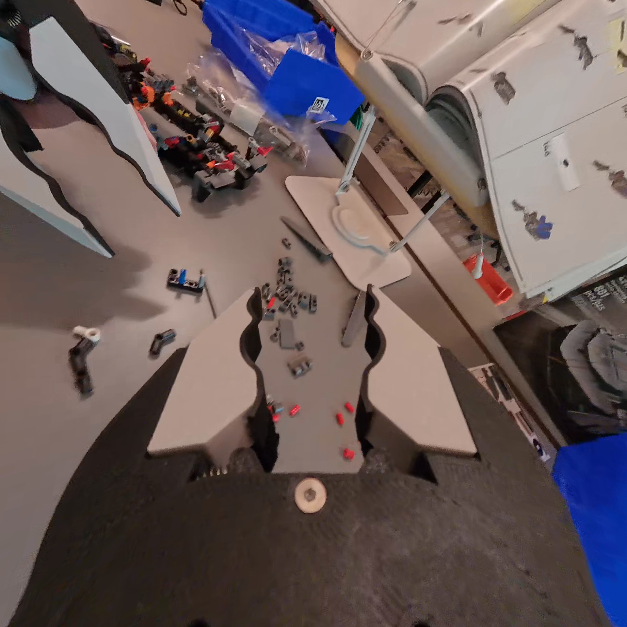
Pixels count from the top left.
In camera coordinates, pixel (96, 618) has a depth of 3.6 centimeters.
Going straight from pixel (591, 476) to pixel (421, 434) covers 45.7 centimeters.
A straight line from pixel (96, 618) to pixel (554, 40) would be 43.2 centimeters long.
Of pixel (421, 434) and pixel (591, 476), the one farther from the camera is pixel (591, 476).
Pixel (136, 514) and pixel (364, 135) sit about 44.1 centimeters from each other.
